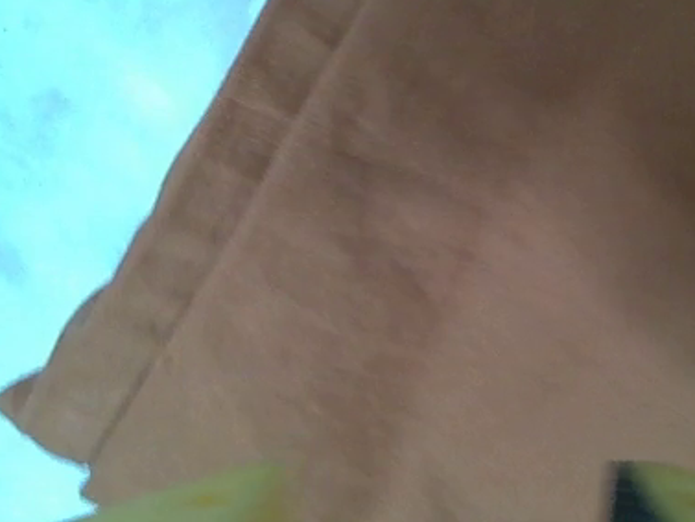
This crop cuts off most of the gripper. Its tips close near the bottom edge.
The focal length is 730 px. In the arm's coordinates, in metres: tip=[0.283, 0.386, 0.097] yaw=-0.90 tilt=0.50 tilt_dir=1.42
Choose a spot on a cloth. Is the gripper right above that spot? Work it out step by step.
Cloth: at (633, 144)
Where the gripper would land: (561, 355)
Error right in the image ≈ 0.015 m
Error up in the image ≈ 0.046 m
Image right, in the arm's axes = (cos(yaw), sin(yaw)) = (cos(-0.90), sin(-0.90)) = (0.622, -0.783)
Image up, in the arm's axes = (-sin(yaw), cos(yaw)) = (0.783, 0.622)
Move = error right × image right + error up × image up = 0.015 × (0.622, -0.783) + 0.046 × (0.783, 0.622) = (0.045, 0.017) m
Target = tip + move = (0.283, 0.386) + (0.045, 0.017) = (0.328, 0.403) m
Length of the move = √(0.045² + 0.017²) = 0.048 m
Lined up (within 0.02 m)? 0.048 ≥ 0.02, so no
